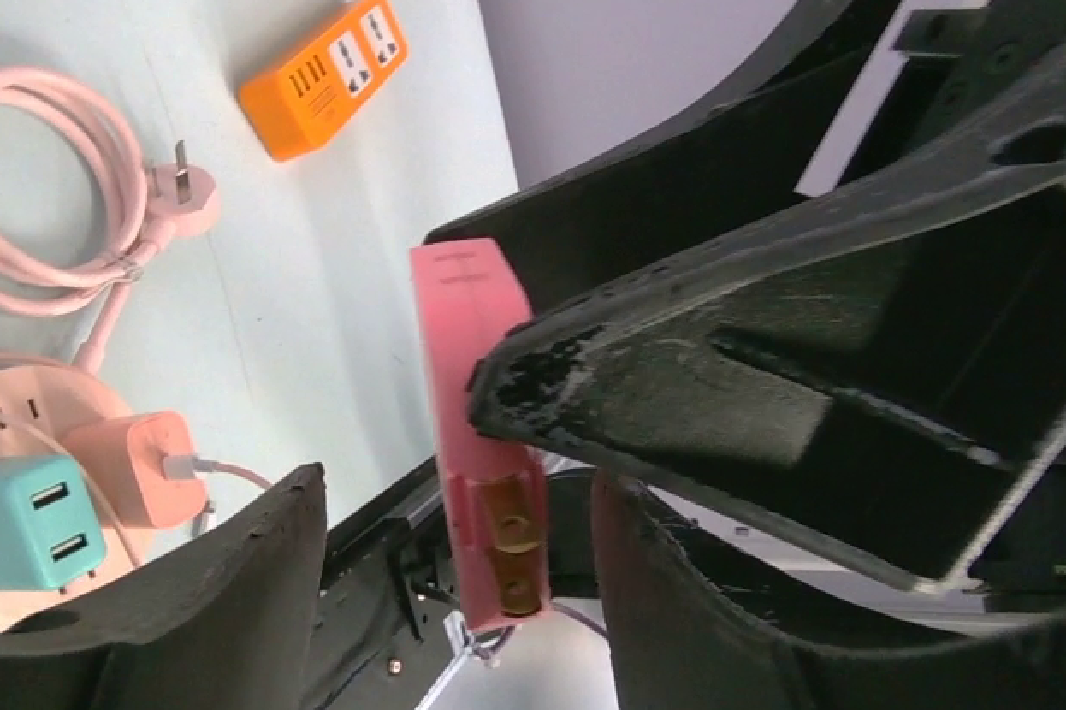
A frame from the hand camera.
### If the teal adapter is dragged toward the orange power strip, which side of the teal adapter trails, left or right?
left

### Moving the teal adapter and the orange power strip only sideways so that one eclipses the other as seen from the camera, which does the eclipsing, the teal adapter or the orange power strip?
the teal adapter

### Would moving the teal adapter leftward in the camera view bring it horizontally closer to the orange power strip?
no

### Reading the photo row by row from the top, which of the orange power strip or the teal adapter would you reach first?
the orange power strip

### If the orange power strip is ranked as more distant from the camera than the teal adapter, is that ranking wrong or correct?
correct

